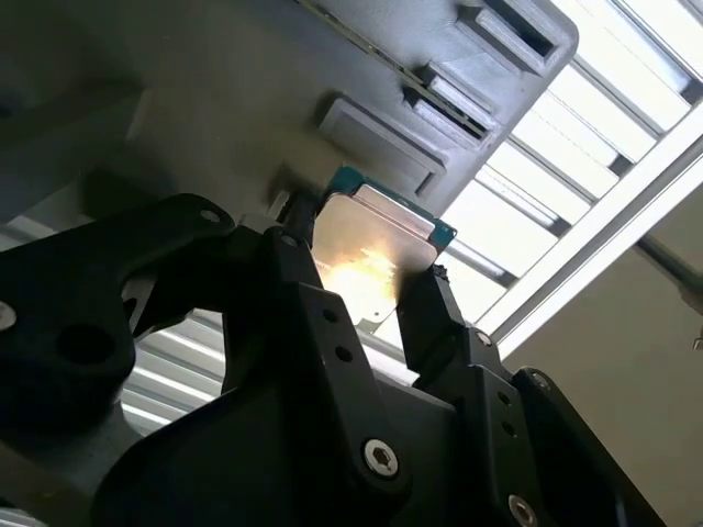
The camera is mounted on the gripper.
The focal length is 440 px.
The camera is separated from point x=349, y=444 by 6.1 cm.
Measured from the camera, point x=177, y=254 is 9.6 cm away.
Straight-line distance, point x=38, y=149 to point x=348, y=440: 12.2 cm.
In camera coordinates, point x=70, y=146 has a depth of 14.1 cm.
Point x=145, y=22 appears at a camera distance of 17.1 cm.
The camera's distance to point x=38, y=149 comes out to 12.2 cm.
Of point x=348, y=440 and point x=197, y=394, nearest the camera position is point x=348, y=440.
In the real scene, point x=145, y=22 and point x=70, y=146 are separated by 6.5 cm, point to point.
